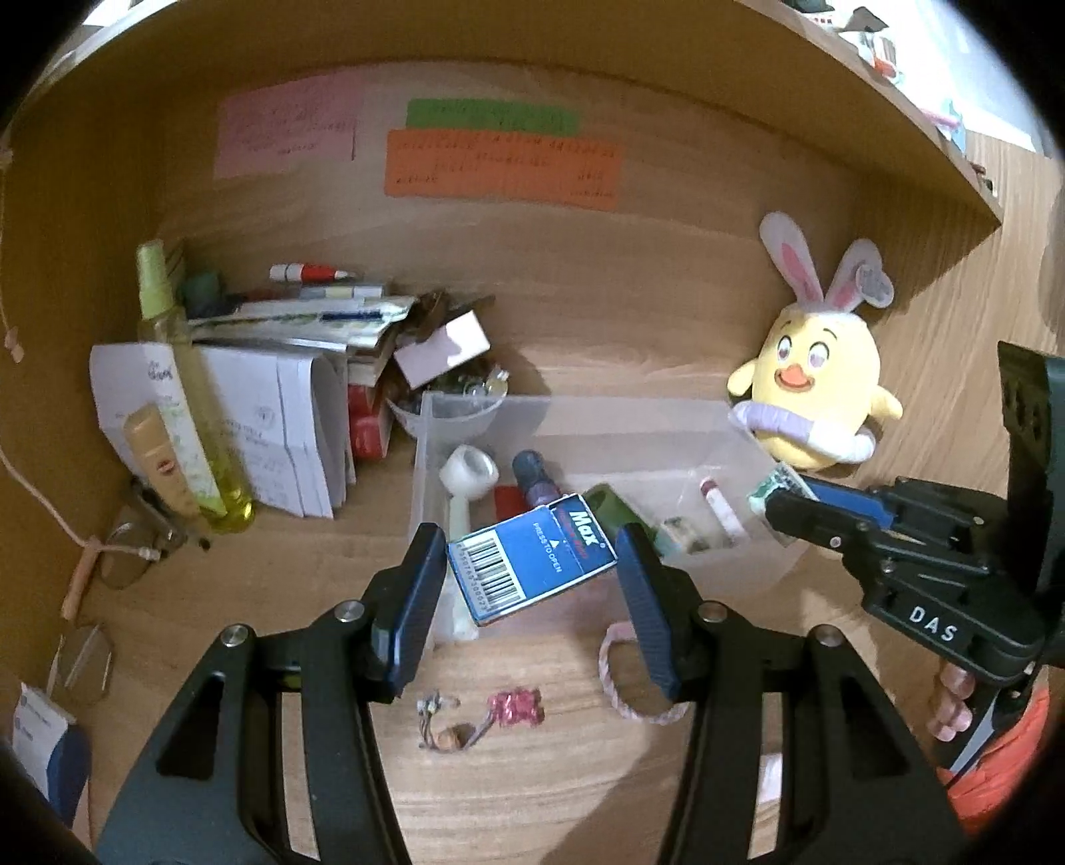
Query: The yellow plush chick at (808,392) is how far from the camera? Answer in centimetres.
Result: 33.2 centimetres.
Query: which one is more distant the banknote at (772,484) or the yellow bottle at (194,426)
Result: The yellow bottle.
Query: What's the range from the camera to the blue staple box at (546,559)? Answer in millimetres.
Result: 117 millimetres.
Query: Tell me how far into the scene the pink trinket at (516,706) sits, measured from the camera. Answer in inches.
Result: 7.4 inches.
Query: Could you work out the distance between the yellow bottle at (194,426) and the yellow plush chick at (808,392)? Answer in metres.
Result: 0.507 metres.
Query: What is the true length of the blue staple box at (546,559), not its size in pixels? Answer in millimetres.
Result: 47 millimetres.
